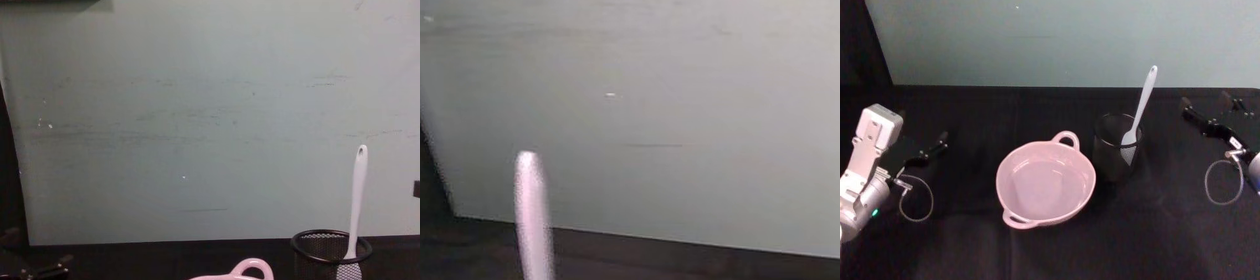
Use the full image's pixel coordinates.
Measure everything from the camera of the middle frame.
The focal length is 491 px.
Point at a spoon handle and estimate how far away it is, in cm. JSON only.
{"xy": [536, 247], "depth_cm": 20.5}
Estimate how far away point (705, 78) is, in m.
0.739
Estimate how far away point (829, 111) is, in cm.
70.4
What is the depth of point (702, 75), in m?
0.738
